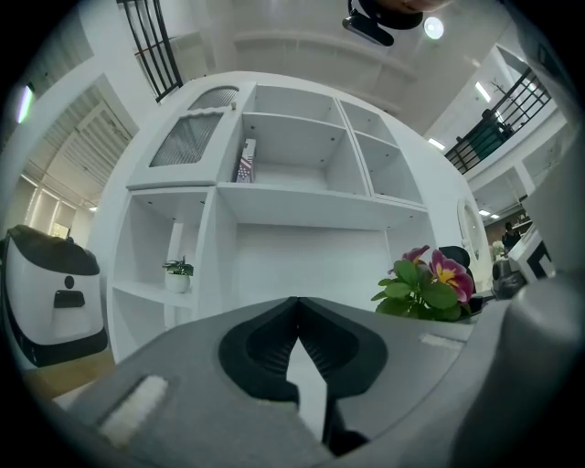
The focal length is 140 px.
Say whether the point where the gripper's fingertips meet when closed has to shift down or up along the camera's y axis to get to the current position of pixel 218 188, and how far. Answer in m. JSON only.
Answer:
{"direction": "up", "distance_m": 0.155}

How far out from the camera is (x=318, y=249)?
1.877 feet

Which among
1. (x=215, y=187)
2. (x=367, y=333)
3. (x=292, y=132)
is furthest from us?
(x=292, y=132)

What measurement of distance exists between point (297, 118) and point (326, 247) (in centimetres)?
51.4

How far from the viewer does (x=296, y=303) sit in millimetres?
97

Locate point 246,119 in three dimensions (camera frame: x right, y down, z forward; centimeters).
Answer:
(-17.1, -40.4, 39.8)

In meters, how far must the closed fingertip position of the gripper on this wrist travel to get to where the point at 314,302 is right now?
0.02

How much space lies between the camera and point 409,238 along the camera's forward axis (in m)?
0.48

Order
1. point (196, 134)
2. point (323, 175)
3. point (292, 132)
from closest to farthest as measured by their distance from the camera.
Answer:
1. point (196, 134)
2. point (292, 132)
3. point (323, 175)

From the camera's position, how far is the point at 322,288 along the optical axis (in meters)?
0.53

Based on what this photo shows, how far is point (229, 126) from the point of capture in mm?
331

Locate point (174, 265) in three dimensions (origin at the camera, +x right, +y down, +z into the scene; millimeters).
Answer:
(-280, 78, 259)

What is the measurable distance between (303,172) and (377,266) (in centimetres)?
56.9

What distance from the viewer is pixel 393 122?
3.401ft

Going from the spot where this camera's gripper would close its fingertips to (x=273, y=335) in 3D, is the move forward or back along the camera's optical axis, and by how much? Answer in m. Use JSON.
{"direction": "back", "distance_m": 0.041}

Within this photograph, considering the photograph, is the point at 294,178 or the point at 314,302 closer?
the point at 314,302

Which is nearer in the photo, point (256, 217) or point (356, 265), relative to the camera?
point (256, 217)

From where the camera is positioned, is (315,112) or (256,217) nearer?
(256,217)

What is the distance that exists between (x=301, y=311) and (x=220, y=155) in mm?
370

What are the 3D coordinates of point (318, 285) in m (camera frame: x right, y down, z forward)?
(0.099, 0.217, 0.532)

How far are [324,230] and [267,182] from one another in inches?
13.05

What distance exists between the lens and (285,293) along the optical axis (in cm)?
51.1

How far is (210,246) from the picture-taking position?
0.893 feet

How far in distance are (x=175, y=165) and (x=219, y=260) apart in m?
0.27

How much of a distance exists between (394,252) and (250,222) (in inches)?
25.50

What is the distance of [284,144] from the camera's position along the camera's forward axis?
522 millimetres

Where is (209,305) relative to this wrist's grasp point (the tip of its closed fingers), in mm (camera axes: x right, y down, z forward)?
(-192, 108, 143)
